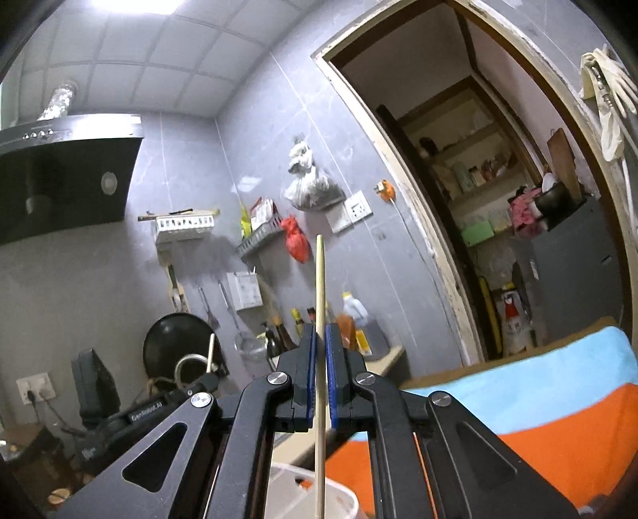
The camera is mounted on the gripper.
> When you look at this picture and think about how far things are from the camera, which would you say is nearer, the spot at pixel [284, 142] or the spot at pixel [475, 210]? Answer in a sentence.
Looking at the spot at pixel [284, 142] and the spot at pixel [475, 210], what sits nearer the lens is the spot at pixel [284, 142].
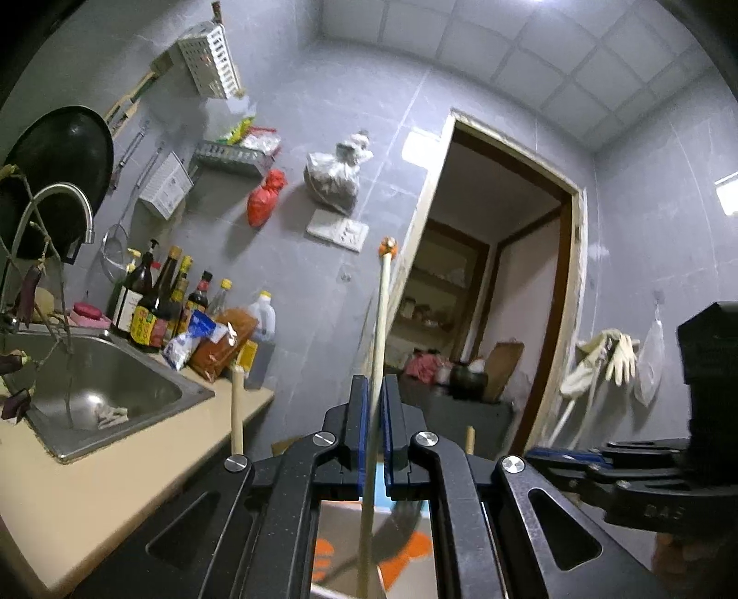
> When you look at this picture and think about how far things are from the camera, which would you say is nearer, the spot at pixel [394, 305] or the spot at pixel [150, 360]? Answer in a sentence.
Looking at the spot at pixel [394, 305] and the spot at pixel [150, 360], what sits nearer the lens is the spot at pixel [150, 360].
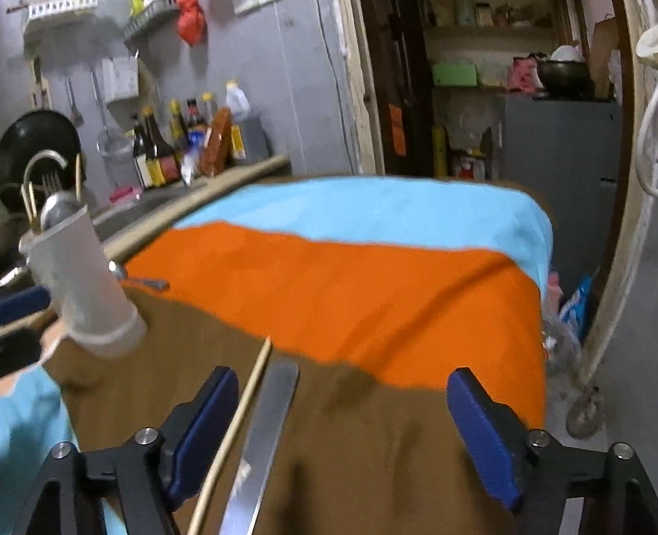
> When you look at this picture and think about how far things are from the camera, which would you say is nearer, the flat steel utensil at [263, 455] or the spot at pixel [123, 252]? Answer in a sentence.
Looking at the flat steel utensil at [263, 455] and the spot at pixel [123, 252], what sits nearer the lens is the flat steel utensil at [263, 455].
